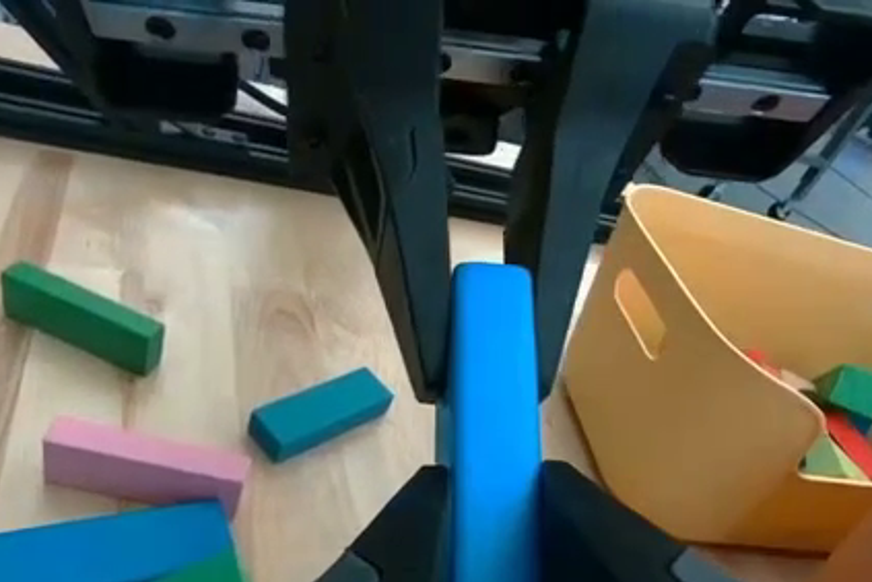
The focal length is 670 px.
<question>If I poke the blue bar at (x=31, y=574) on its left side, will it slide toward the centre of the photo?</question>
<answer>yes</answer>
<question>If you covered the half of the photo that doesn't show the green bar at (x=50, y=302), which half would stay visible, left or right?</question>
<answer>left</answer>
